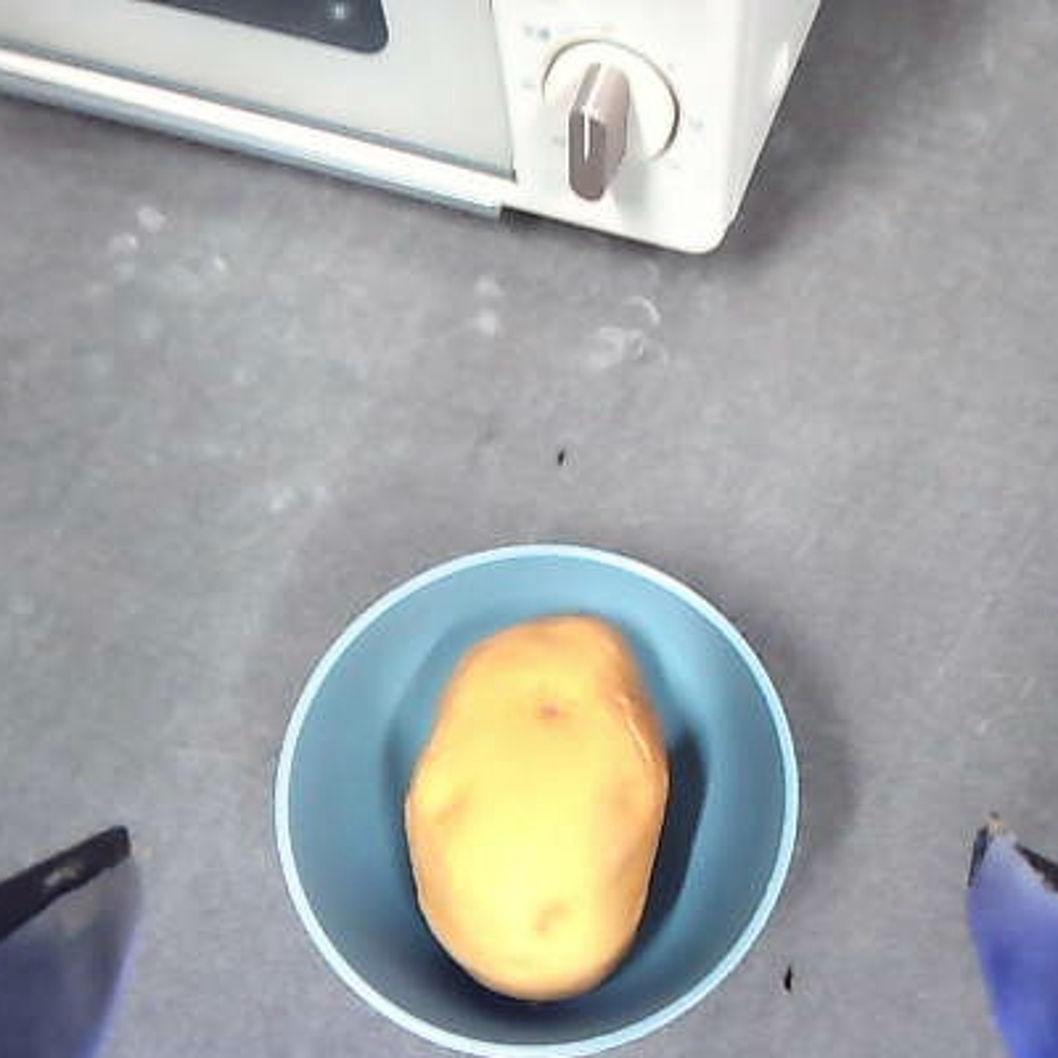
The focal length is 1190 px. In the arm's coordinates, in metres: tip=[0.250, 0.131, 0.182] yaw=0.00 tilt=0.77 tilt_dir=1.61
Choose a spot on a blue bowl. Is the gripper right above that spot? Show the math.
Blue bowl: pixel (337, 794)
Spot straight below the gripper: (573, 994)
Error right in the image ≈ -0.056 m
Error up in the image ≈ 0.043 m
Image right, in the arm's axes = (cos(yaw), sin(yaw)) = (cos(0.00), sin(0.00)) = (1.000, 0.000)
Image up, in the arm's axes = (-sin(yaw), cos(yaw)) = (0.000, 1.000)
Move = error right × image right + error up × image up = -0.056 × (1.000, 0.000) + 0.043 × (0.000, 1.000) = (-0.056, 0.043) m
Target = tip + move = (0.250, 0.131) + (-0.056, 0.043) = (0.194, 0.174) m
Distance to move = √((-0.056)² + 0.043²) = 0.071 m
Lined up (within 0.02 m)? 0.071 ≥ 0.02, so no
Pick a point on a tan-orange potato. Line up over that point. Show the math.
Tan-orange potato: pixel (540, 805)
Spot straight below the gripper: (573, 994)
Error right in the image ≈ -0.008 m
Error up in the image ≈ 0.038 m
Image right, in the arm's axes = (cos(yaw), sin(yaw)) = (cos(0.00), sin(0.00)) = (1.000, 0.000)
Image up, in the arm's axes = (-sin(yaw), cos(yaw)) = (0.000, 1.000)
Move = error right × image right + error up × image up = -0.008 × (1.000, 0.000) + 0.038 × (0.000, 1.000) = (-0.008, 0.038) m
Target = tip + move = (0.250, 0.131) + (-0.008, 0.038) = (0.242, 0.169) m
Distance to move = √((-0.008)² + 0.038²) = 0.039 m
Lined up before the move (within 0.02 m)? 0.039 ≥ 0.02, so no
